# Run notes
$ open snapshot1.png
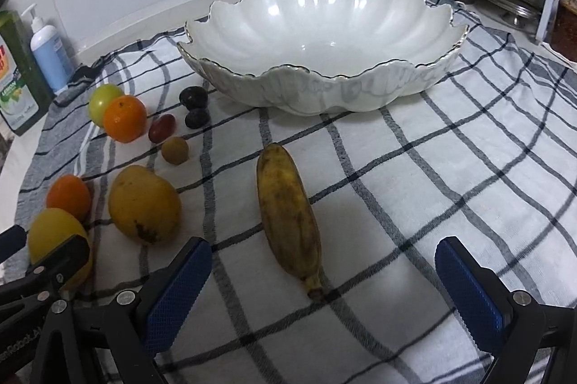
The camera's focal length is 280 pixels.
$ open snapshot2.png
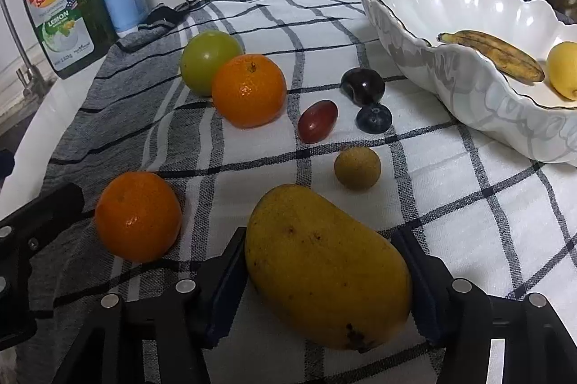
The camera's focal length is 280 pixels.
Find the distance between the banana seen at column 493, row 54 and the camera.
19.6 cm
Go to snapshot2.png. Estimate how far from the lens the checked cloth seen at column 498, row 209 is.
13.2 cm
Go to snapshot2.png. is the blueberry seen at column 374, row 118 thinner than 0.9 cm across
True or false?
false
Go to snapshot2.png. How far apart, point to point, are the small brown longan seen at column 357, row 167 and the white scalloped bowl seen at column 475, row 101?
6.8 cm
